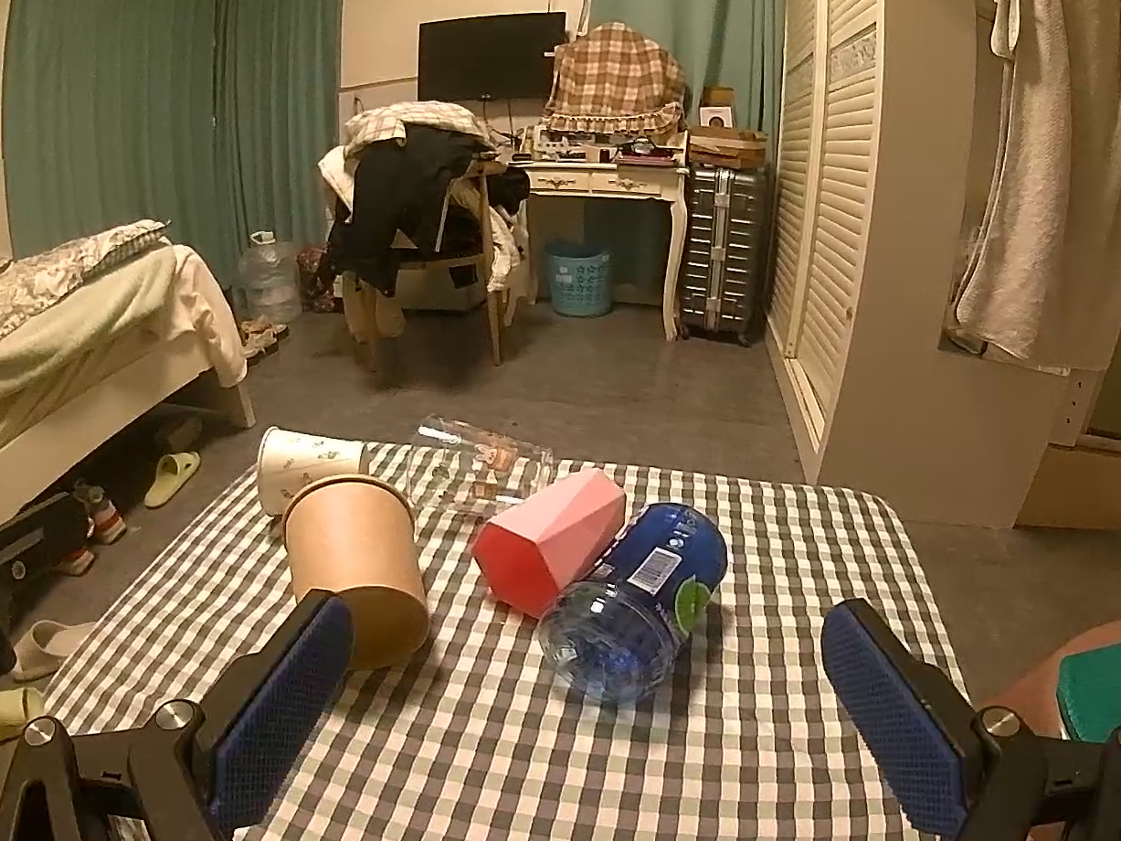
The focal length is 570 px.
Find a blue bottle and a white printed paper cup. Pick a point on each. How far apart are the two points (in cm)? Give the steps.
Blue bottle: at (618, 631), depth: about 26.3 cm
White printed paper cup: at (293, 458), depth: about 38.6 cm
Difference across the image: about 25.0 cm
Depth difference = 38.6 - 26.3 = 12.3 cm
Straight-line distance = sqrt(difference across the image^2 + depth difference^2) = sqrt(25.0^2 + 12.3^2) = 27.9 cm
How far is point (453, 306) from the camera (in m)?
2.42
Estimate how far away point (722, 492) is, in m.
0.45
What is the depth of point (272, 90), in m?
2.50
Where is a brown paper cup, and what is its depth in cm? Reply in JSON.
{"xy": [349, 528], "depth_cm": 29.0}
